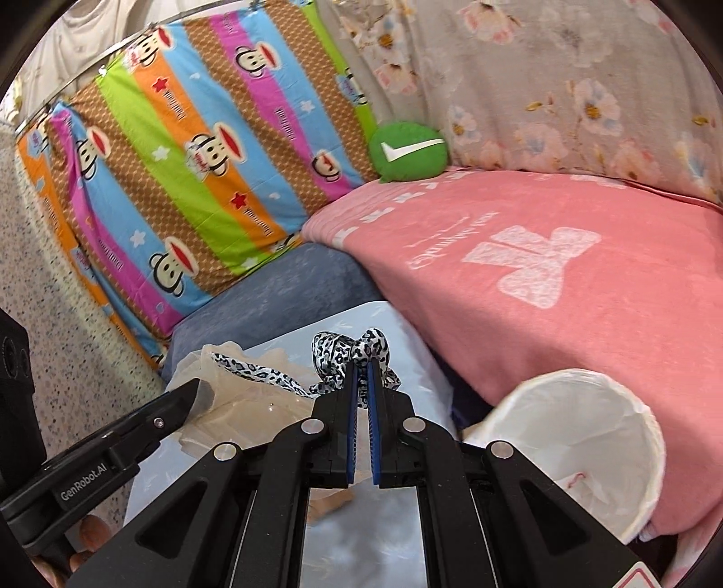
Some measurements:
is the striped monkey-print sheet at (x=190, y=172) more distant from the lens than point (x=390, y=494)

Yes.

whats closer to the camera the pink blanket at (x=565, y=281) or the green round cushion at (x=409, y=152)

The pink blanket is nearer.

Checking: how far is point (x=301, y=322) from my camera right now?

It's 0.816 m away.

